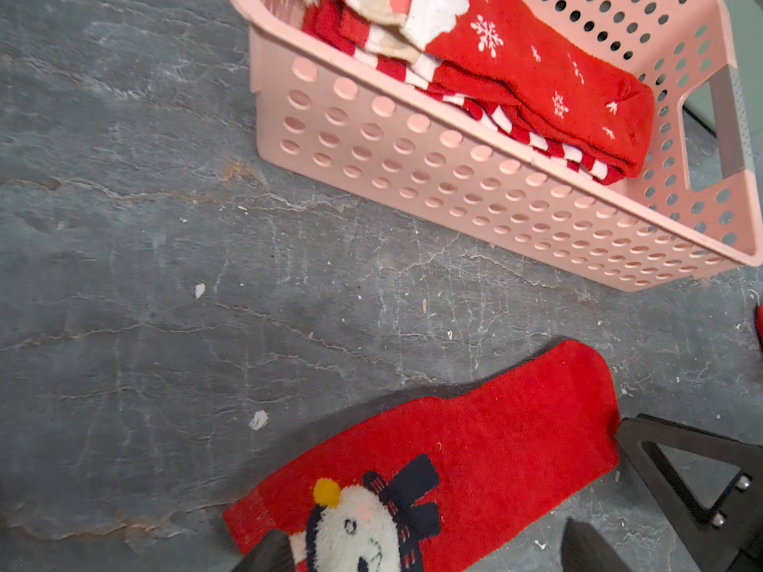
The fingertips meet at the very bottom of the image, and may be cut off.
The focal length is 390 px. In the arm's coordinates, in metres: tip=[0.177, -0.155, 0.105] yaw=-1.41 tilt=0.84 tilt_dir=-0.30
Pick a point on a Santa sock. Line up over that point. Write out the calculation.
Santa sock: at (394, 506)
Where the gripper would land: (344, 509)
Error right in the image ≈ 0.025 m
Error up in the image ≈ -0.001 m
Image right, in the arm's axes = (cos(yaw), sin(yaw)) = (cos(-1.41), sin(-1.41)) = (0.160, -0.987)
Image up, in the arm's axes = (-sin(yaw), cos(yaw)) = (0.987, 0.160)
Move = error right · image right + error up · image up = 0.025 · (0.160, -0.987) + (-0.001) · (0.987, 0.160) = (0.003, -0.025) m
Goal = tip + move = (0.177, -0.155) + (0.003, -0.025) = (0.180, -0.180) m
Length of the move = √(0.003² + (-0.025)²) = 0.025 m
Lined up already (within 0.02 m)? 0.025 ≥ 0.02, so no
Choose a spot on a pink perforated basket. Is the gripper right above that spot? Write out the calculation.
Pink perforated basket: at (347, 127)
Where the gripper would land: (344, 509)
Error right in the image ≈ -0.014 m
Error up in the image ≈ 0.143 m
Image right, in the arm's axes = (cos(yaw), sin(yaw)) = (cos(-1.41), sin(-1.41)) = (0.160, -0.987)
Image up, in the arm's axes = (-sin(yaw), cos(yaw)) = (0.987, 0.160)
Move = error right · image right + error up · image up = -0.014 · (0.160, -0.987) + 0.143 · (0.987, 0.160) = (0.139, 0.037) m
Goal = tip + move = (0.177, -0.155) + (0.139, 0.037) = (0.316, -0.118) m
Length of the move = √(0.139² + 0.037²) = 0.144 m
Lined up (within 0.02 m)? 0.144 ≥ 0.02, so no
